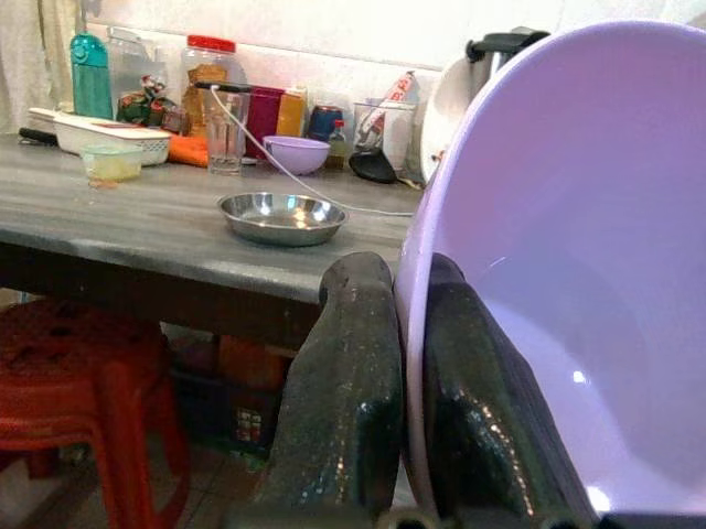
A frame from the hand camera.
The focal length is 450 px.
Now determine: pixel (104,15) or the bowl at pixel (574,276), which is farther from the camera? Pixel (104,15)
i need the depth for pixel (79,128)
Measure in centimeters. 80.6 cm
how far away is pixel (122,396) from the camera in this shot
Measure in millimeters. 709 mm
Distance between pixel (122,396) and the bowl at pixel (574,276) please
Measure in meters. 0.749 m
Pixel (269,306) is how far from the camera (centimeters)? 43.4 cm
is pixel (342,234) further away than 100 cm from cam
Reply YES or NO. NO
